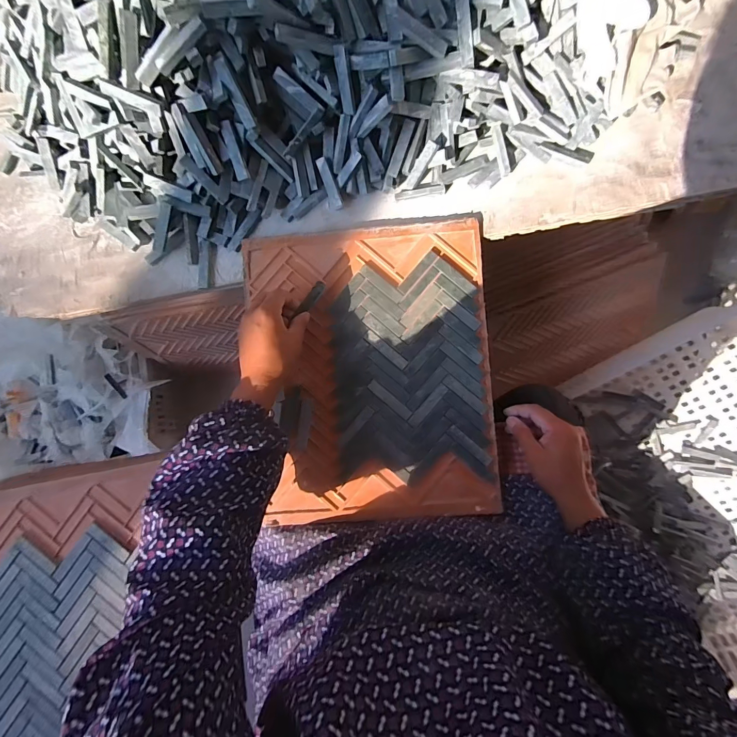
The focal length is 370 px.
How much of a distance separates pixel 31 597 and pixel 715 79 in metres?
1.010

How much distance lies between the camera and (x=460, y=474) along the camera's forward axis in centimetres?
44.3

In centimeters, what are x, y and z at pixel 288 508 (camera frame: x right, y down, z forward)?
(-9.8, 17.3, 45.7)

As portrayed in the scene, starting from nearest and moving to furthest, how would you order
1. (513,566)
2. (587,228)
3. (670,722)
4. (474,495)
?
(670,722) → (513,566) → (474,495) → (587,228)

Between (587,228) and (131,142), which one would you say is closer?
(131,142)

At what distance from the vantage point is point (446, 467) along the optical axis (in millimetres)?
444

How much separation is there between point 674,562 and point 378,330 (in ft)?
2.549

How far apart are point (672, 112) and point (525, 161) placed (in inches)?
7.23

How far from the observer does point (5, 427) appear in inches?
30.23

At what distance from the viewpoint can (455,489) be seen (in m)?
0.442

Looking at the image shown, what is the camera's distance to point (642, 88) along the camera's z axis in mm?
409

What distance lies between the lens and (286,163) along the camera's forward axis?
454 millimetres

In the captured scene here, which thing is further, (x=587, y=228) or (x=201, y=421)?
(x=587, y=228)

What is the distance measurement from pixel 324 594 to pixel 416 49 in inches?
23.32

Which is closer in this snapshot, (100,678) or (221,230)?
(100,678)

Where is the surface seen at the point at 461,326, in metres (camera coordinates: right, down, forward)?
(0.112, -0.050, 0.447)

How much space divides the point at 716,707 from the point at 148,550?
0.470 meters

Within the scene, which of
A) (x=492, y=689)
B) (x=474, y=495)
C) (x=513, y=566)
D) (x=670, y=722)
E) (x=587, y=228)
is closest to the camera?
(x=492, y=689)

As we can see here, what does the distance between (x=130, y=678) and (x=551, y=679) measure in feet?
0.914

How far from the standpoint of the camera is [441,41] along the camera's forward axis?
0.373 meters

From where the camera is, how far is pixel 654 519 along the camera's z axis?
2.364 feet

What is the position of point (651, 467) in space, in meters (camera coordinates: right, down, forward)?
(0.558, 0.195, 0.732)

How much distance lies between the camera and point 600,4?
1.231 ft
